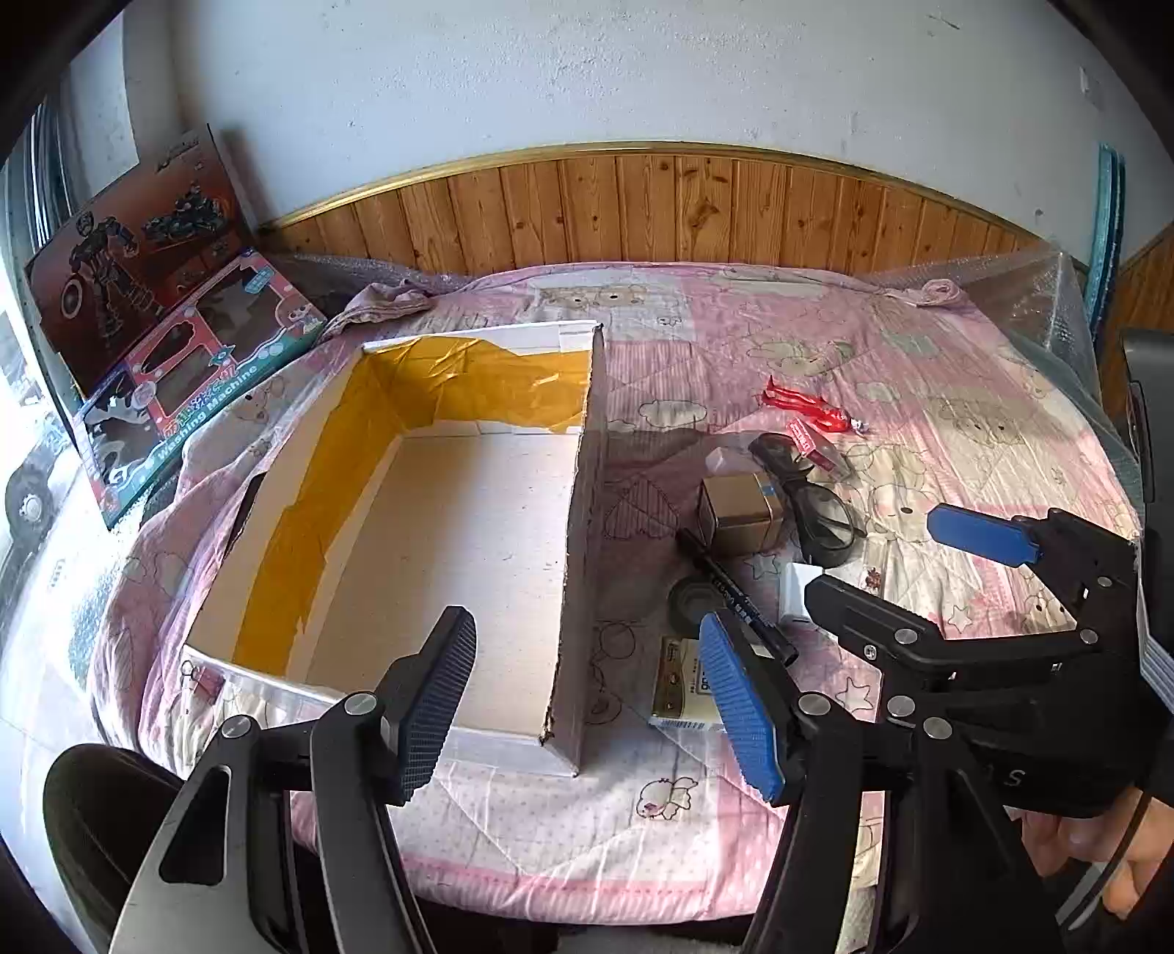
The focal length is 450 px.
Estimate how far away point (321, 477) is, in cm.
32.6
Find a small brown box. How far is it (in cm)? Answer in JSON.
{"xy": [739, 508], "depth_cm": 30.6}
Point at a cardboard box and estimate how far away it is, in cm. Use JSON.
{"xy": [438, 475], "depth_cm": 41.4}
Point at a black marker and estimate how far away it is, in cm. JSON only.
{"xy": [772, 637], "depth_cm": 25.1}
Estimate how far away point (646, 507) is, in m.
0.370
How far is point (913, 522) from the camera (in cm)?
32.9
